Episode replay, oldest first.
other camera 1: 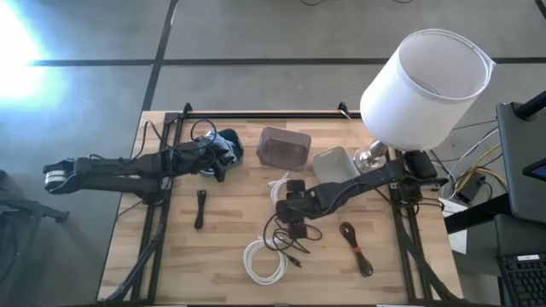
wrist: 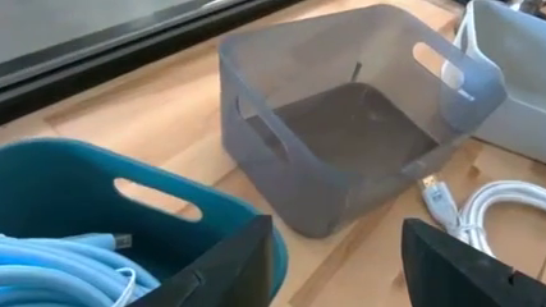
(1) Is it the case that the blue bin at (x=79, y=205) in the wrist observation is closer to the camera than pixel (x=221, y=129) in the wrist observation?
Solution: yes
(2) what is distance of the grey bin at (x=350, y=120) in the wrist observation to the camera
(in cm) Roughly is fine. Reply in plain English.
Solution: 38cm, roughly.
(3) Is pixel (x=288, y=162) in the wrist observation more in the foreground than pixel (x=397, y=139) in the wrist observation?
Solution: yes
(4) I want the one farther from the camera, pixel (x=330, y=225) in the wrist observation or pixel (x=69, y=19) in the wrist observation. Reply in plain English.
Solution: Pixel (x=69, y=19) in the wrist observation is farther.
